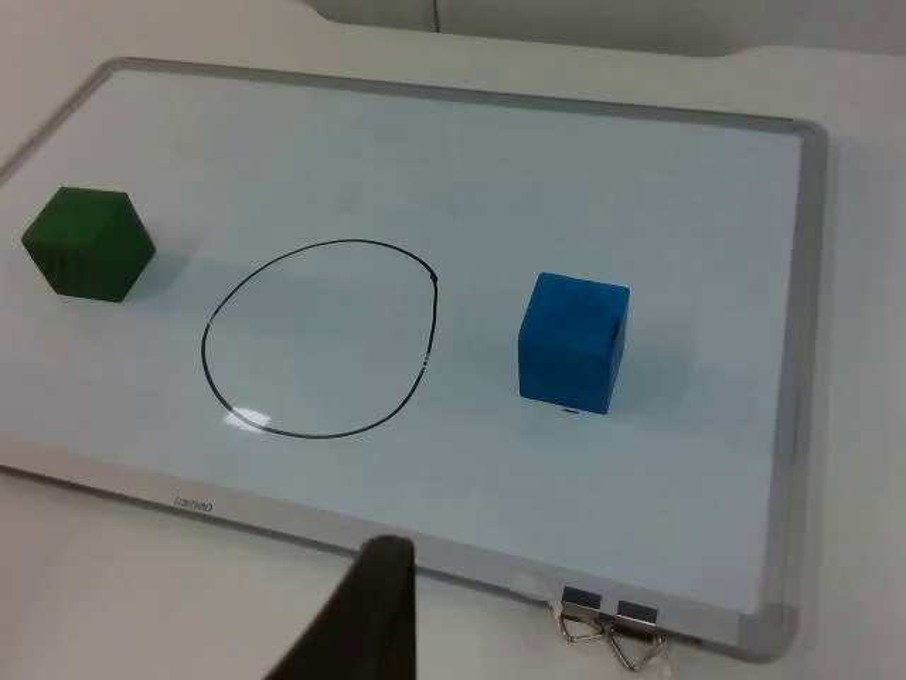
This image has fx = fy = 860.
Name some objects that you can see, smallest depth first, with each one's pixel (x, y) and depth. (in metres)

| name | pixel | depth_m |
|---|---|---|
| blue cube | [571, 337] | 0.424 |
| green cube | [85, 242] | 0.511 |
| whiteboard | [324, 320] | 0.517 |

